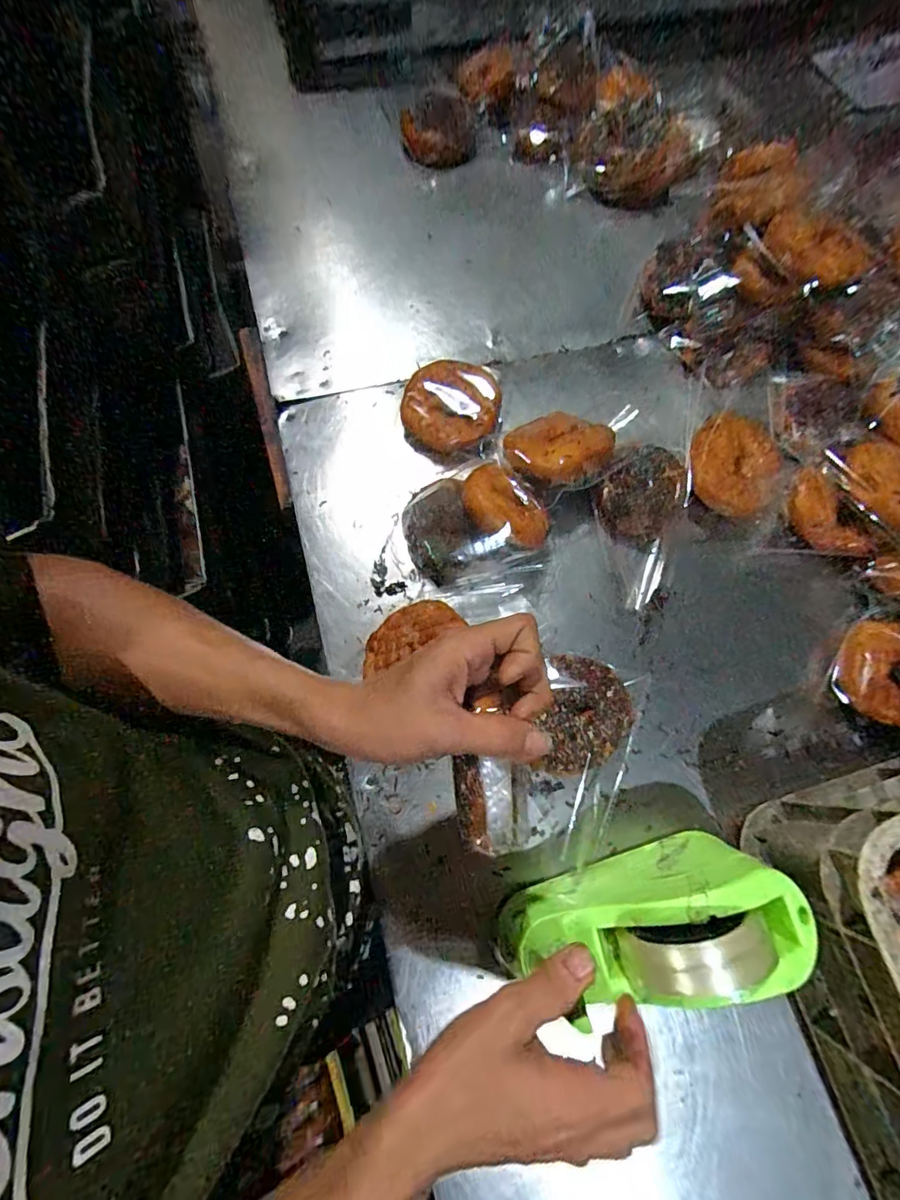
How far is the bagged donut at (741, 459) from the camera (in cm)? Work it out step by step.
Opposite edges: (734, 412), (734, 520)
Real span: about 10.9 cm
Span in the image = 520 - 412 = 108 px
Focal length: about 500 px
Depth = focal length * real span / span in the image = 500 * 10.9 / 108 = 50.5 cm
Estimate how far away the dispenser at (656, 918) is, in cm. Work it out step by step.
Opposite edges: (499, 957), (808, 902)
Real span: about 22.4 cm
Span in the image = sqrt((808 - 499)^2 + (957 - 902)^2) = 314 px
Depth = focal length * real span / span in the image = 500 * 22.4 / 314 = 35.7 cm
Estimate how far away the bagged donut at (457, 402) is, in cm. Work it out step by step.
Opposite edges: (400, 406), (501, 406)
Real span: about 10.8 cm
Span in the image = 501 - 400 = 101 px
Depth = focal length * real span / span in the image = 500 * 10.8 / 101 = 53.5 cm
